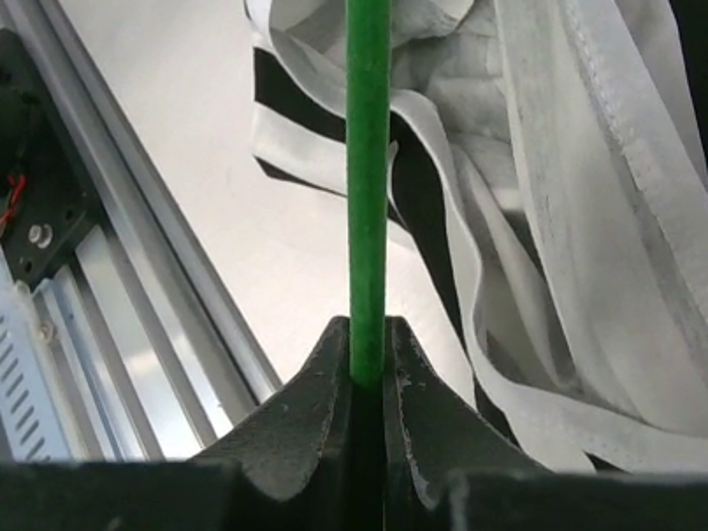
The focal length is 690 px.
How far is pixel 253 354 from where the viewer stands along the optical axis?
29.5cm

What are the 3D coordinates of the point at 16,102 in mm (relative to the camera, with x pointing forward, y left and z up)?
(404, 195, 94)

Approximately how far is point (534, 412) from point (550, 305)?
0.105 feet

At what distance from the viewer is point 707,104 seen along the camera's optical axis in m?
0.175

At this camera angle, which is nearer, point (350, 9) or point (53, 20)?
point (350, 9)

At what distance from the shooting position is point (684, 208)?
163mm

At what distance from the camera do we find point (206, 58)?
354 mm

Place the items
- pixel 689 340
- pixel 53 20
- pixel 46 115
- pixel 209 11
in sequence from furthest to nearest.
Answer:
pixel 53 20 → pixel 46 115 → pixel 209 11 → pixel 689 340

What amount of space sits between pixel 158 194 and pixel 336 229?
12.0 centimetres

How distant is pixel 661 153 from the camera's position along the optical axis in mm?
161

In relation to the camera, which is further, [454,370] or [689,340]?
[454,370]

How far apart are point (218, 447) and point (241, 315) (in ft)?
0.725

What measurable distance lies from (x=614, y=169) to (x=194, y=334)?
0.673 feet

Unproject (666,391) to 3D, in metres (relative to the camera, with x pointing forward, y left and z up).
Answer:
(0.159, -0.074, -0.030)

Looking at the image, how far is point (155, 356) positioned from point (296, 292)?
3.27 inches

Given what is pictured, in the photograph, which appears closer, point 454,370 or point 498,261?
point 498,261

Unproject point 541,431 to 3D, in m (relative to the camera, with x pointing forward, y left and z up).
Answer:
(0.174, -0.048, -0.042)

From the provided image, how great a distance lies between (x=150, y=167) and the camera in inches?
14.37

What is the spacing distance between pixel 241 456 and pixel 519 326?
0.126m

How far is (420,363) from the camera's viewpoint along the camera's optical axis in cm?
11.8

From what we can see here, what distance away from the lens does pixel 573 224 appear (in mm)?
177

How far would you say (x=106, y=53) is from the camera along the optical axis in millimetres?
409

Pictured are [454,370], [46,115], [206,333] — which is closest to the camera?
[454,370]
